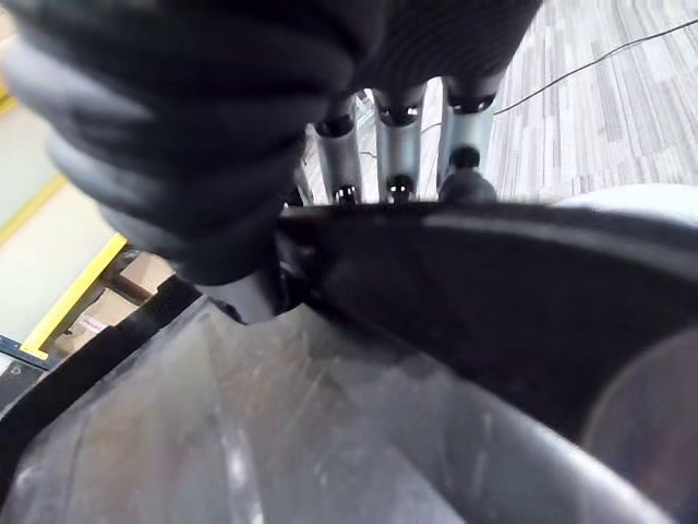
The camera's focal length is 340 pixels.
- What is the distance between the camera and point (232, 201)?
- 7 centimeters.
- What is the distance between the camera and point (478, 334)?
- 7 centimeters.
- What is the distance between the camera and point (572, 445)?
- 6 centimeters.
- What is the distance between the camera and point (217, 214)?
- 7 centimeters.
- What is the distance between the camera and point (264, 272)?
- 9 centimeters.
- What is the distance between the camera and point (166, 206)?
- 6 centimeters.
